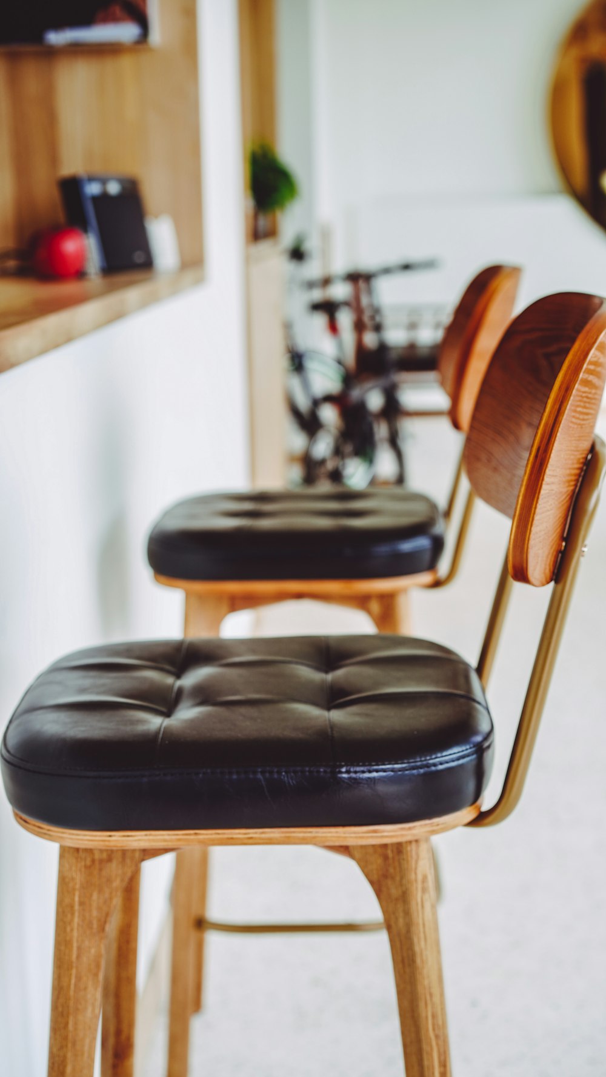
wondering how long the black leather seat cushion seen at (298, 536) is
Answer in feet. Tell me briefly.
Maybe 1.2 feet.
